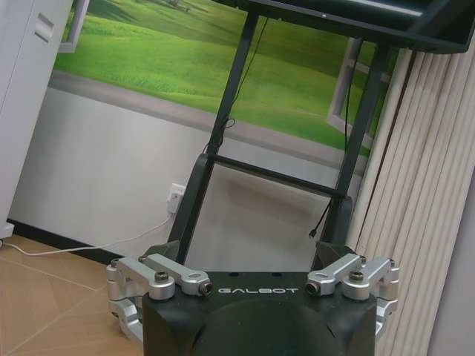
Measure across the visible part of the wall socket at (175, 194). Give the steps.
True size ≈ 12.4 cm
Edge pixels: (170, 212), (179, 184)
Size in pixels = sqrt((179 - 170)^2 + (212 - 184)^2) = 29 px
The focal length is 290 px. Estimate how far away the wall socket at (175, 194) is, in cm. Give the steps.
Depth = focal length * true size / size in pixels = 290 * 12.4 / 29 = 124.0 cm
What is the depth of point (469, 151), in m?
1.06
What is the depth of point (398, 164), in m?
1.08
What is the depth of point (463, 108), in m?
1.07
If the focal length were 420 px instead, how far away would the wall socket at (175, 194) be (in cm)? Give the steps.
Depth = focal length * true size / size in pixels = 420 * 12.4 / 29 = 179.6 cm
